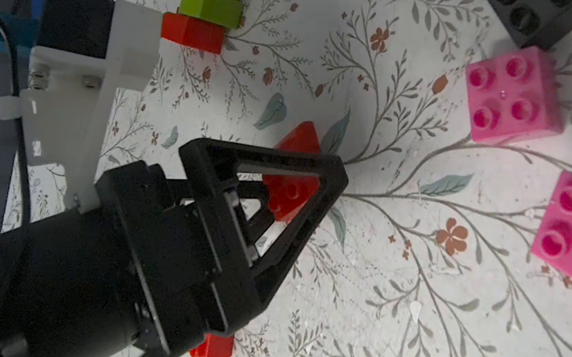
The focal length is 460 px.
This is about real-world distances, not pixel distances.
The direct distance between the point at (300, 109) and the point at (138, 232) works out to 14.0 cm.
The point at (290, 78) is at a depth of 29.9 cm.
Measured in 3D, the distance from the point at (290, 131) to the point at (442, 194) is 11.7 cm.
The depth of the point at (330, 262) is 26.7 cm.
The scene depth at the point at (300, 109) is 29.1 cm.
